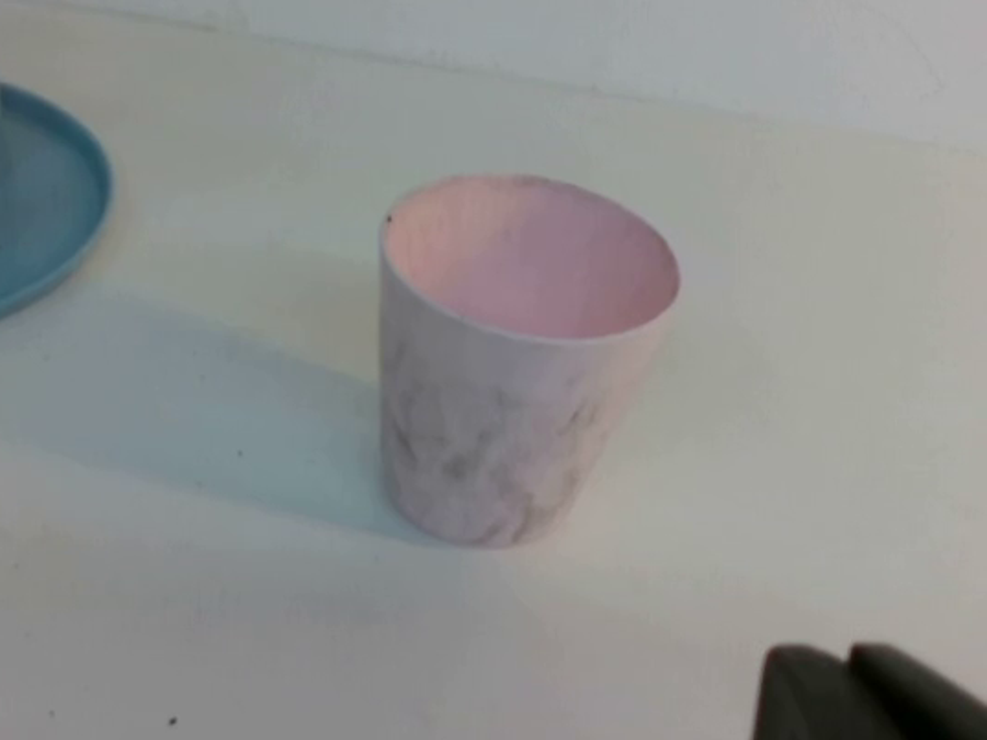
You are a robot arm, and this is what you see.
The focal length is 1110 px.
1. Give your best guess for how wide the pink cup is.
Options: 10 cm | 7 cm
7 cm
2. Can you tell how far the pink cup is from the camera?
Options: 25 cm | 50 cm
25 cm
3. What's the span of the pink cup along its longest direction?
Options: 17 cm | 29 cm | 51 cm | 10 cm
10 cm
